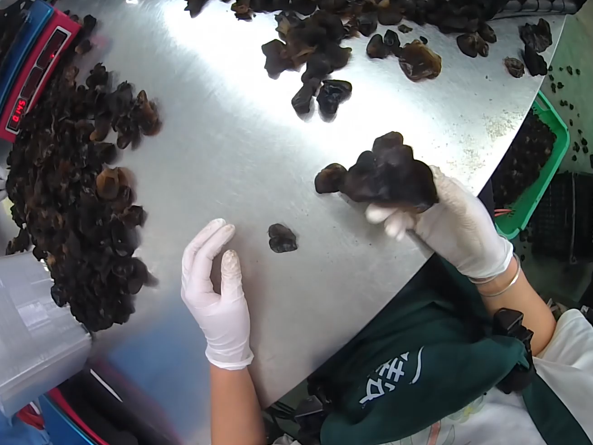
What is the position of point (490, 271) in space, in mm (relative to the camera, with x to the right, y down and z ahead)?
(178, 43, 207)

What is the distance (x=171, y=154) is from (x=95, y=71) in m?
0.232

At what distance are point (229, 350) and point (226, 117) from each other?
0.261 meters

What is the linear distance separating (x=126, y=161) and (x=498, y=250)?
45.8 cm

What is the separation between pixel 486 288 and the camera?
0.228 m

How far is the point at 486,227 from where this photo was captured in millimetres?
192

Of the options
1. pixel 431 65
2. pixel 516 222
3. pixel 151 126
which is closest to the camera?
pixel 431 65

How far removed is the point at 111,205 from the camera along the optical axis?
1.049 feet

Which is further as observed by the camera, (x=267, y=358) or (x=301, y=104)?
(x=267, y=358)

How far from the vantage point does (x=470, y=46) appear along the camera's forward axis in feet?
0.794

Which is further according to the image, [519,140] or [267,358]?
[519,140]

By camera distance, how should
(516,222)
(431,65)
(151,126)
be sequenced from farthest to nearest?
(516,222)
(151,126)
(431,65)

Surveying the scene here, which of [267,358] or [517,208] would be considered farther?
[517,208]

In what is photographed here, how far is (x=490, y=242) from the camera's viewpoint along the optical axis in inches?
7.69

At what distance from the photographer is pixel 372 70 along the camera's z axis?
277 mm

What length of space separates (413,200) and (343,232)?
100mm

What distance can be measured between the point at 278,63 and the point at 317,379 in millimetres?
493

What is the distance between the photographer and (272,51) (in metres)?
0.275

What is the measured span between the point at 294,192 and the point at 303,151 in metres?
0.046

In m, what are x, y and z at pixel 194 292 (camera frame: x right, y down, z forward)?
(-0.097, 0.067, 0.248)

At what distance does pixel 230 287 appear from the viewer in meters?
0.254

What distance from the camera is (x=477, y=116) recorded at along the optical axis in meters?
0.259

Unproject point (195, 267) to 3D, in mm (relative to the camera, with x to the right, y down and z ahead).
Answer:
(-96, 43, 251)
